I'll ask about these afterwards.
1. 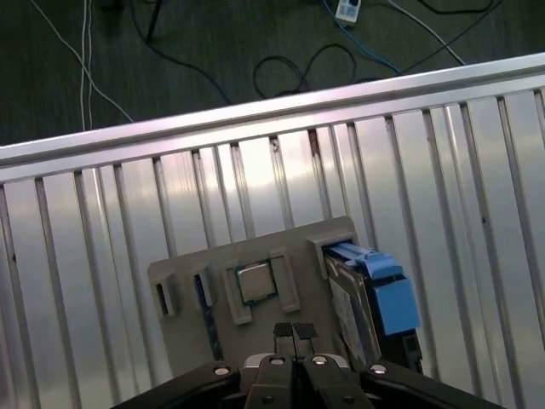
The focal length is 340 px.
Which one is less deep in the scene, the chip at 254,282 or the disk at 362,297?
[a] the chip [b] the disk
b
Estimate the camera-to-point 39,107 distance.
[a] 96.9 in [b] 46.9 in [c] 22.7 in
b
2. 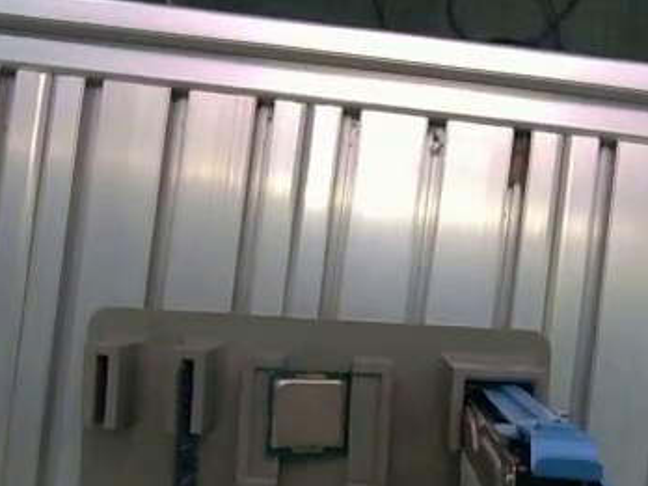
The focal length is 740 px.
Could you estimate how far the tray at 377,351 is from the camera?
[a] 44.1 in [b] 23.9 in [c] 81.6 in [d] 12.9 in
d
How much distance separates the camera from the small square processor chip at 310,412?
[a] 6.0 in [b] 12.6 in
b
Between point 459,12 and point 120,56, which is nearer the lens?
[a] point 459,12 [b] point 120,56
b
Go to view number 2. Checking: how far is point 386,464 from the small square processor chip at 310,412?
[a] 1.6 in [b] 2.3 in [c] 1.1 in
a
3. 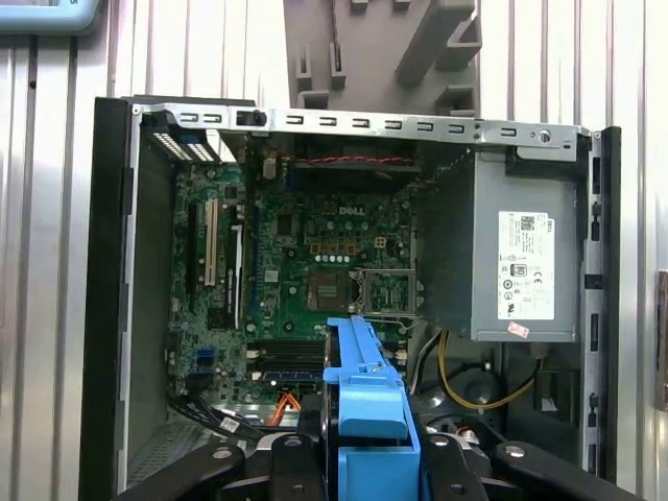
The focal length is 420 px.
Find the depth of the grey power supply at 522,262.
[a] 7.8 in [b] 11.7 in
b
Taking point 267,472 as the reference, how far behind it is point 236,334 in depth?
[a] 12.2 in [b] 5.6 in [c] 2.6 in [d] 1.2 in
a
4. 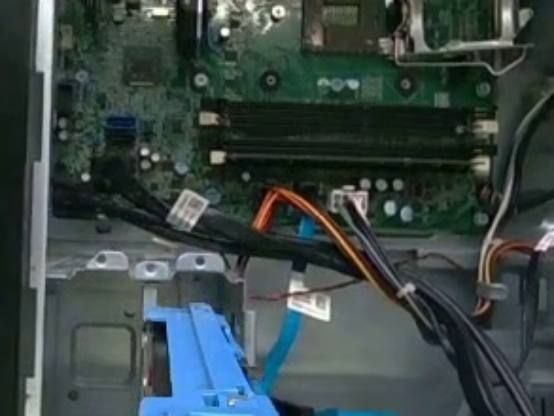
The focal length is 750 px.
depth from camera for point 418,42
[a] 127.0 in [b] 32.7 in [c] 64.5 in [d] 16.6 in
d
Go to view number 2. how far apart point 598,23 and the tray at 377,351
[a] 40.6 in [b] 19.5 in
a
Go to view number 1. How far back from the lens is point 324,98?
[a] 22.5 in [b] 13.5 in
b
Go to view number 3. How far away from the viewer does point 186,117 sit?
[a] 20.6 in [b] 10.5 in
b
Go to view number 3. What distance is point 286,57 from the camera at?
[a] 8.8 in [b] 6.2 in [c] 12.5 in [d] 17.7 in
d
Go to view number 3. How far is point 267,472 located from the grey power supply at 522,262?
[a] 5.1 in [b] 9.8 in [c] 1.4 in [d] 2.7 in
b
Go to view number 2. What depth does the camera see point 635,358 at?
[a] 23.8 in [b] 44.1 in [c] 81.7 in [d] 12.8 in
d
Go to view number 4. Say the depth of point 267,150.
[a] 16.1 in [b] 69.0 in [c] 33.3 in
a
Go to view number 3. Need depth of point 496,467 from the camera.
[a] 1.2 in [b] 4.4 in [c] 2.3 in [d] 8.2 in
b
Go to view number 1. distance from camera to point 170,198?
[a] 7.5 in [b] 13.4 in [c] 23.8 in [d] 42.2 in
b
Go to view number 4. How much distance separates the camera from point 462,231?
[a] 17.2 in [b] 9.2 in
a
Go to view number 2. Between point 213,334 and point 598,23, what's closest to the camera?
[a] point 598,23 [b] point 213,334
b
